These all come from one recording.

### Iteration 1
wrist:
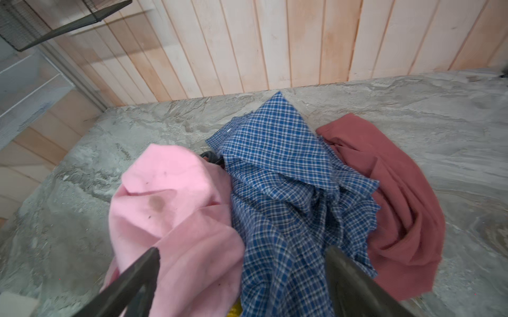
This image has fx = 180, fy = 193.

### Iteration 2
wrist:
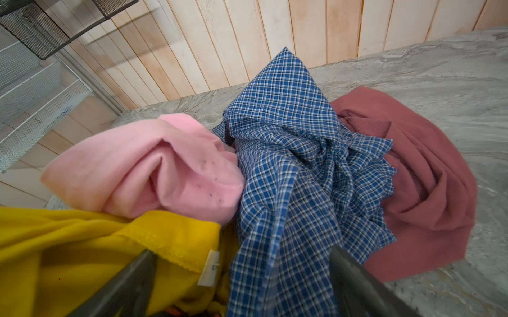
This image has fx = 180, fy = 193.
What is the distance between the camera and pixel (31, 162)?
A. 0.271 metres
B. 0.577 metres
B
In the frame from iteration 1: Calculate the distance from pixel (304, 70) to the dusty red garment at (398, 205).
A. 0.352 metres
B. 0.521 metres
A
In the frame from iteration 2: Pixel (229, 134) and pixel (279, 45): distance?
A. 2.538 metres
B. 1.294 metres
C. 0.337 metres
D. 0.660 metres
C
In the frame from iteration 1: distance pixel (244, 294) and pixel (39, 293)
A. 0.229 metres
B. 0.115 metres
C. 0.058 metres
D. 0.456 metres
D
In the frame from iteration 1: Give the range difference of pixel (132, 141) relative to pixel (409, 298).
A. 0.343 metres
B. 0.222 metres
A
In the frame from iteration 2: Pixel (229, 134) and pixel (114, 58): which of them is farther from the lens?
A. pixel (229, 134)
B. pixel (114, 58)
B
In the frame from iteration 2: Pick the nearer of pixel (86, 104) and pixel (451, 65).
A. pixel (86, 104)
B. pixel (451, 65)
B
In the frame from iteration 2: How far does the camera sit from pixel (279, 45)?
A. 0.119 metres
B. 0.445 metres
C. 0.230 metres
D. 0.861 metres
B
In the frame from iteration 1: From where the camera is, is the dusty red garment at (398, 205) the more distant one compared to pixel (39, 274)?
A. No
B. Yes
A
